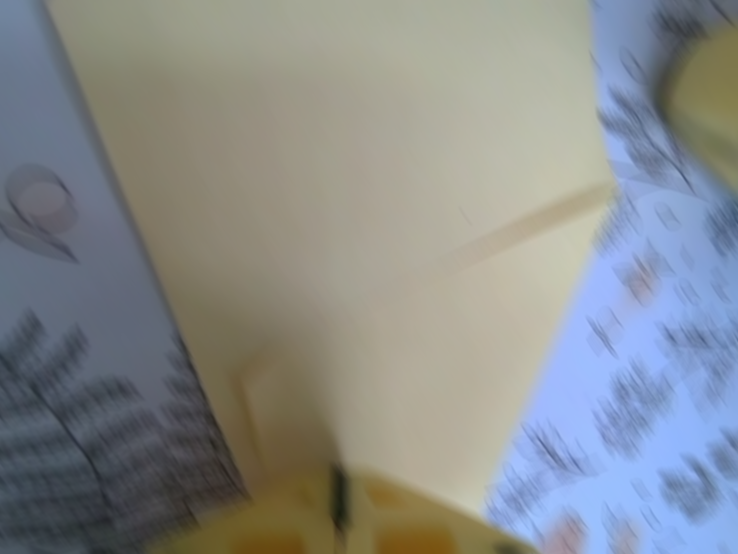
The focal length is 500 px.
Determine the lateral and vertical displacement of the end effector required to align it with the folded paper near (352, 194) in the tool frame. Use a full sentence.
To aim the arm at the folded paper near (352, 194), jog it 2 mm right and 52 mm up.
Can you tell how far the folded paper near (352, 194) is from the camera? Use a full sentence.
In camera coordinates, the folded paper near (352, 194) has a depth of 86 mm.
